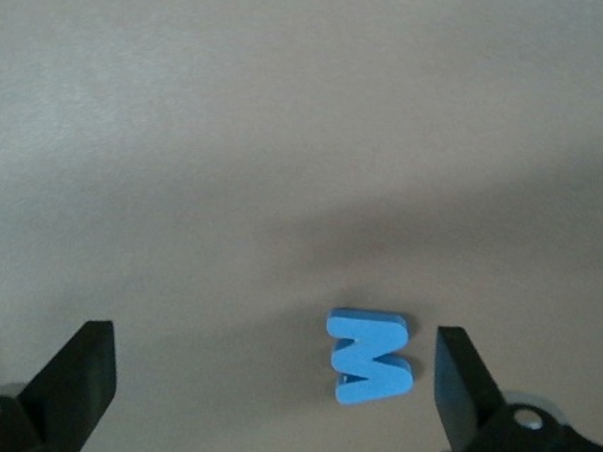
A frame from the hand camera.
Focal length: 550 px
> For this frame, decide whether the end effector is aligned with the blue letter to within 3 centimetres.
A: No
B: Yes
A
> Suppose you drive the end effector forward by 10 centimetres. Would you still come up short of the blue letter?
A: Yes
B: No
B
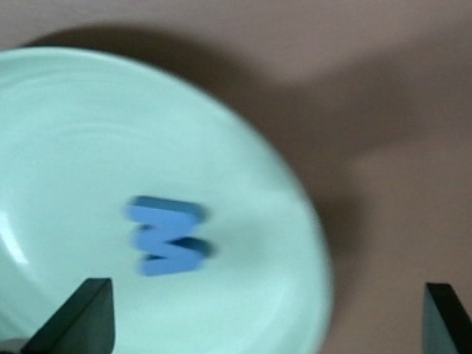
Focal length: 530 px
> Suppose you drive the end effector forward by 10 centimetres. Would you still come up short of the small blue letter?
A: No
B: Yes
A
